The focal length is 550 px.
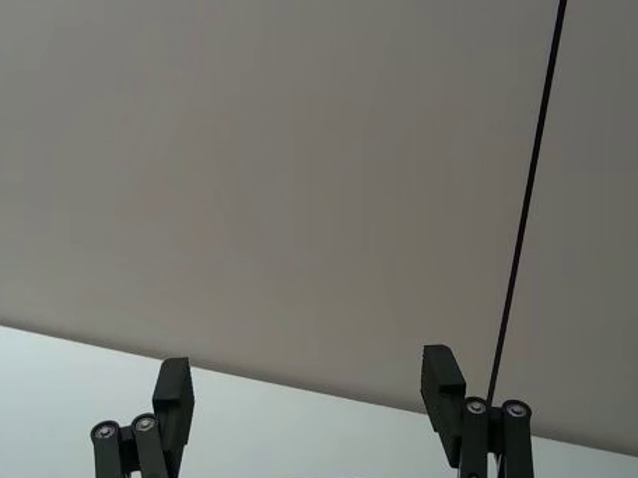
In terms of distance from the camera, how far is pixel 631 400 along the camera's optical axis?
40.3 cm

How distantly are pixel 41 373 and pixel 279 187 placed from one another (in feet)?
0.882

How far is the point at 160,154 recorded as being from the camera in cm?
42.6

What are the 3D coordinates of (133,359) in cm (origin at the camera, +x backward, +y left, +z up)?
(-49.3, 16.8, -11.0)

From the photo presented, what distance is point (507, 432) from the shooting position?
137 mm

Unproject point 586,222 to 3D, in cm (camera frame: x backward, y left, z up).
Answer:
(-36.0, -17.1, 1.0)

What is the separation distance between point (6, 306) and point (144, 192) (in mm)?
229

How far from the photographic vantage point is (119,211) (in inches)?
18.09

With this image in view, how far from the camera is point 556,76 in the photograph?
0.329 m

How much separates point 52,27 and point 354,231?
0.908ft

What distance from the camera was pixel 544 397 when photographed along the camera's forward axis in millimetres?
422

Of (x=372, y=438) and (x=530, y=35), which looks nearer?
(x=530, y=35)

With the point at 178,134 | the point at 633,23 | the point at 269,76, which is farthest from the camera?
the point at 178,134

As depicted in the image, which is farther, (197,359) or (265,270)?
(197,359)

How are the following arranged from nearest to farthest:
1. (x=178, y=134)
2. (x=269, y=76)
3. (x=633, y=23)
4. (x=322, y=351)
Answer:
(x=633, y=23) → (x=269, y=76) → (x=178, y=134) → (x=322, y=351)

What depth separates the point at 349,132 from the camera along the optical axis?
1.239 feet

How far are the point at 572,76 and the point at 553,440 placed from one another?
10.54 inches

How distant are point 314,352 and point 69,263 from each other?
24.0 cm

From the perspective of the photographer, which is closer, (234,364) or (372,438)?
(372,438)

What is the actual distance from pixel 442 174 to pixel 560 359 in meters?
0.162

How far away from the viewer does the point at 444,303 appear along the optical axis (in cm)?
41.2

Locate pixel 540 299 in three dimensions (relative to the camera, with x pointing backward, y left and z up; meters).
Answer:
(-0.390, -0.154, -0.042)

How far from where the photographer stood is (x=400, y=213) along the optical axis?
392 millimetres
